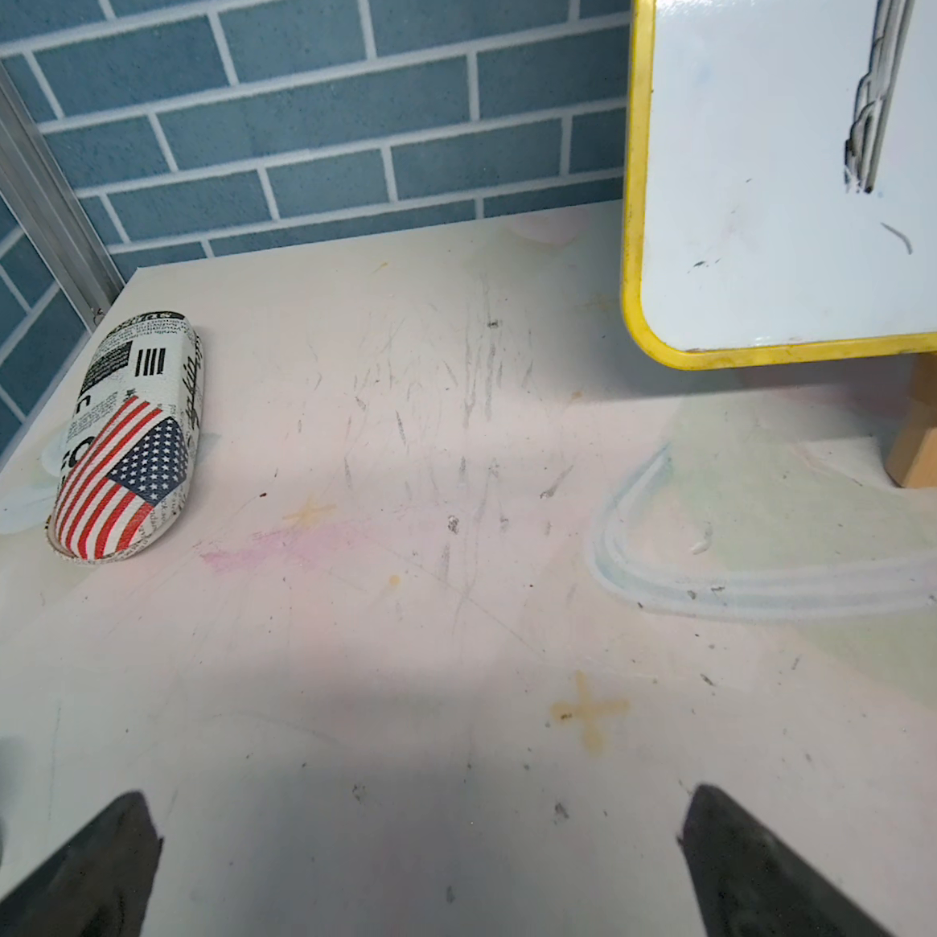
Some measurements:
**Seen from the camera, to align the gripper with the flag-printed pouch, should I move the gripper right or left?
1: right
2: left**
2

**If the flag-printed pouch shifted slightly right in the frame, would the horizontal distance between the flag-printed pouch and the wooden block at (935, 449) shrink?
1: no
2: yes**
2

